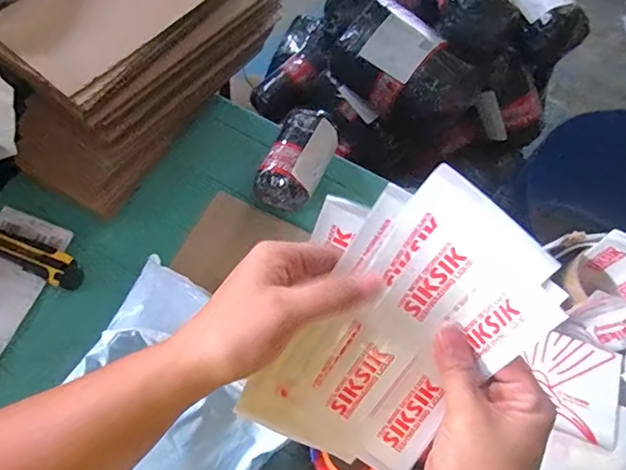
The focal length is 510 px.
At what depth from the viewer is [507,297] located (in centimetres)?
29.2

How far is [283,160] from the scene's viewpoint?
25.99 inches

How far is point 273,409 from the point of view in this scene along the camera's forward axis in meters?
0.330

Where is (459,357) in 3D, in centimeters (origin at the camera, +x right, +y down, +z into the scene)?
(8.8, 7.4, 31.1)

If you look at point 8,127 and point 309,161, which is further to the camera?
point 309,161

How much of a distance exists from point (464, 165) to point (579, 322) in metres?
0.532

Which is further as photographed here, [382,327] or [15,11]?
[15,11]

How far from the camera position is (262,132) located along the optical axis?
0.728m

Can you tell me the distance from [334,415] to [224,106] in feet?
1.685

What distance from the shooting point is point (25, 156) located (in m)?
0.654

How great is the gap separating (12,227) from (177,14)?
346 mm

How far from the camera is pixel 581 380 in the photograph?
0.507 m

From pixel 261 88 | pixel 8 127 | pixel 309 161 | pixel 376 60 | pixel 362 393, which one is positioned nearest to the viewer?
pixel 362 393

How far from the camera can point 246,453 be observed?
531mm

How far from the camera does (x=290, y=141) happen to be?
0.674 m

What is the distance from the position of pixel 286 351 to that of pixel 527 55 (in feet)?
2.565

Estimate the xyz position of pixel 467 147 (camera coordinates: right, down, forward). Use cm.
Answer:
(30.5, -17.2, 101.7)

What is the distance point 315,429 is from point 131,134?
45.4cm

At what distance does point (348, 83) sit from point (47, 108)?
50.5 centimetres

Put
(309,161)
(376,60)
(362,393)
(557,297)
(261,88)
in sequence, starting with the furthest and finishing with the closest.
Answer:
(261,88) > (376,60) > (309,161) > (557,297) > (362,393)

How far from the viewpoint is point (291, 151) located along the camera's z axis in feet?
2.174

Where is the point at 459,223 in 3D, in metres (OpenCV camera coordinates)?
(0.085, -0.006, 0.298)
